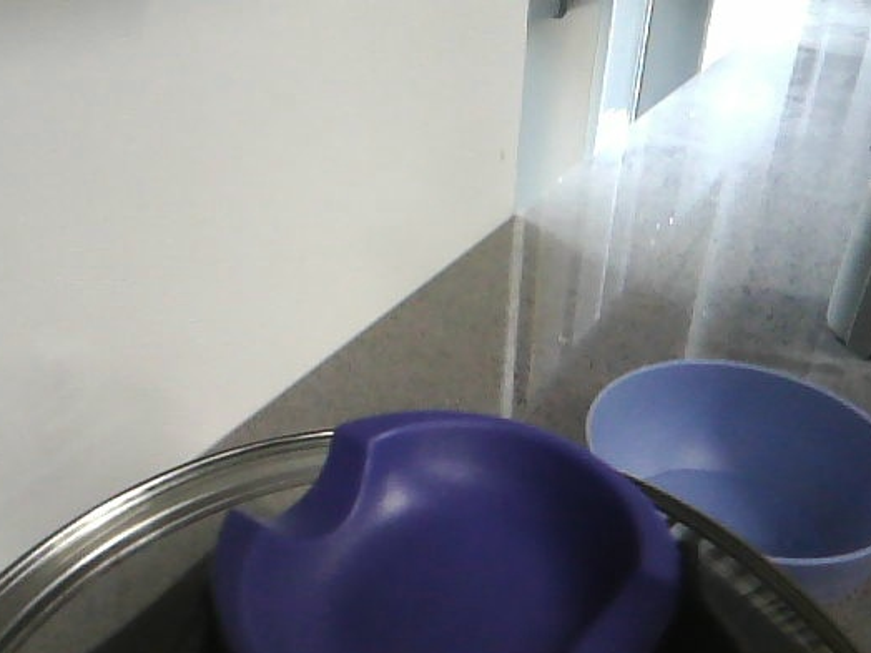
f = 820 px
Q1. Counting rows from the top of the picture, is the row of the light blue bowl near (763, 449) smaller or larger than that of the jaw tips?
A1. Smaller.

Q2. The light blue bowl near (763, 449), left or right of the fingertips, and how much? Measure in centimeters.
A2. Right 17.4 centimetres.

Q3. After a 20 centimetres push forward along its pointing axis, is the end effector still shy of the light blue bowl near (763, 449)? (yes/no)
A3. Yes.

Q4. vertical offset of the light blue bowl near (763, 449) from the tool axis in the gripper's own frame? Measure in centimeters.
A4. Down 13.0 centimetres.

